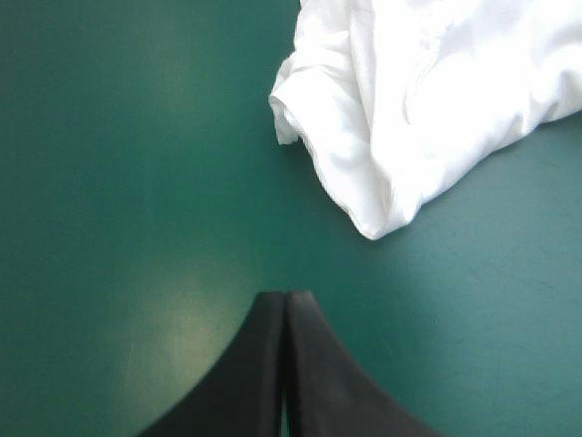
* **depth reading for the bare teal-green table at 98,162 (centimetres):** 38.6
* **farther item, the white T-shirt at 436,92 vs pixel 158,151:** pixel 158,151
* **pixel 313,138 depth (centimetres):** 34.6
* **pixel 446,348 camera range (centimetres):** 32.1
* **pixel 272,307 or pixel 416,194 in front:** pixel 272,307
